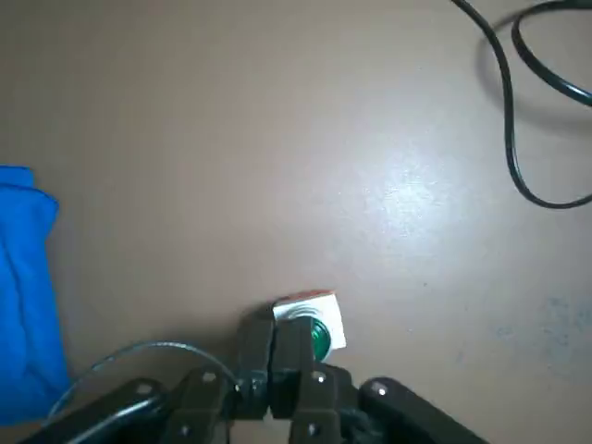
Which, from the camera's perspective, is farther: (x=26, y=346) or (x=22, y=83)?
(x=22, y=83)

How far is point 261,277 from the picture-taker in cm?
25.0

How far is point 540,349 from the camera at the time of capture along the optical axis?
24.1cm

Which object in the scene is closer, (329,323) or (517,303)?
(329,323)

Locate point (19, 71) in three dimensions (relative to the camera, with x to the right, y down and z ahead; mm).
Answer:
(-201, -111, 256)

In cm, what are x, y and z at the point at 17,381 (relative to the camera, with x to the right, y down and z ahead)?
(-18.4, 10.2, 23.2)

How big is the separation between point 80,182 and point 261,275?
0.147 m

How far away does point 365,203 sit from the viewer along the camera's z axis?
0.245 metres

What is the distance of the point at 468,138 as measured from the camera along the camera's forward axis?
240 millimetres

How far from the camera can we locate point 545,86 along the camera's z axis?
0.236 m

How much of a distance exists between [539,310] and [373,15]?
23.0 cm

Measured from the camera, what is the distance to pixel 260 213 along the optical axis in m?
0.249

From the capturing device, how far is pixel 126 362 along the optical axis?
0.845ft

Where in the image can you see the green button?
[316, 338]

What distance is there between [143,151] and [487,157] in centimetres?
23.7

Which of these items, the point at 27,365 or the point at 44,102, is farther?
the point at 44,102

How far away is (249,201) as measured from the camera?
0.818ft

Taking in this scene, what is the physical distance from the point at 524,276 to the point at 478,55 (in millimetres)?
152
